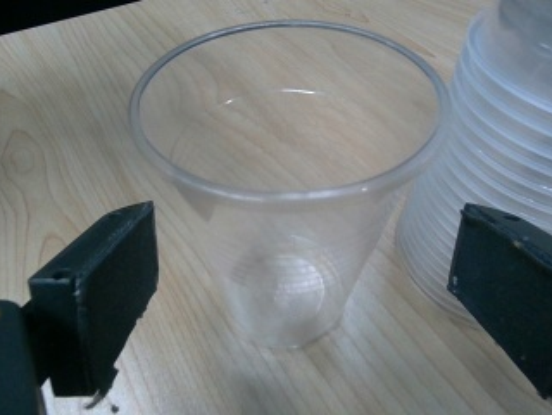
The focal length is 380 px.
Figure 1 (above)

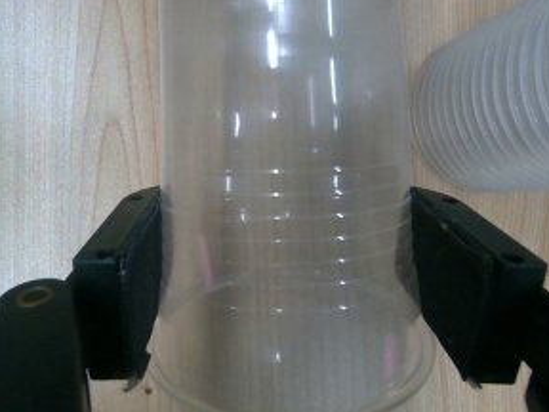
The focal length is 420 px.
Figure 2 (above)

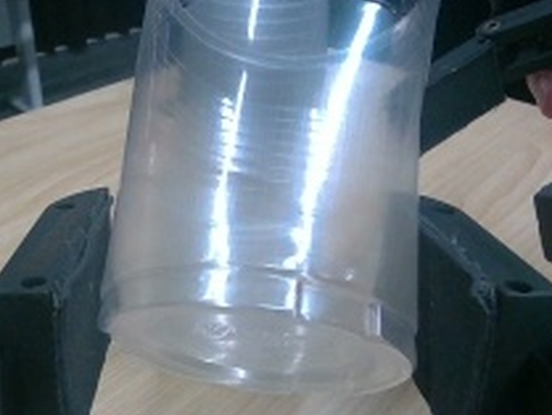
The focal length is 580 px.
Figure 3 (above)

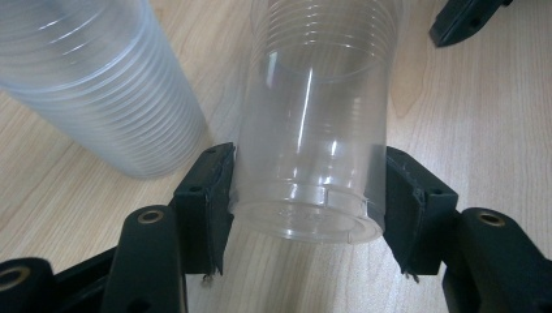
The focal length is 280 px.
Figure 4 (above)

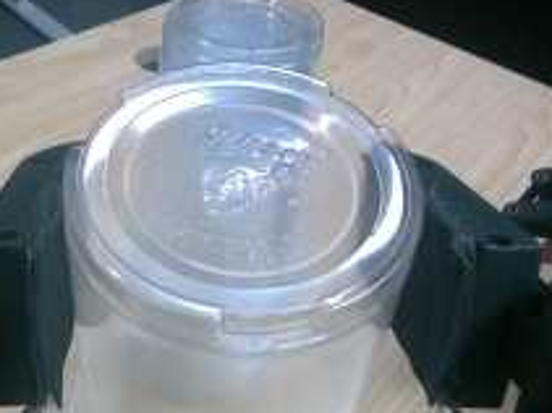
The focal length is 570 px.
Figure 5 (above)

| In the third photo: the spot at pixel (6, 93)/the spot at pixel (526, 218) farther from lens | spot at pixel (6, 93) |
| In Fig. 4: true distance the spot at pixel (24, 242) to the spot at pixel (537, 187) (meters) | 0.313 |
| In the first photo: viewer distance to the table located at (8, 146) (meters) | 0.218 |
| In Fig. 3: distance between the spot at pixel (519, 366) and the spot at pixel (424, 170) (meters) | 0.400 |
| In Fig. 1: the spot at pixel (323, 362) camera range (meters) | 0.135 |
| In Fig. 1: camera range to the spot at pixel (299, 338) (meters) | 0.140 |
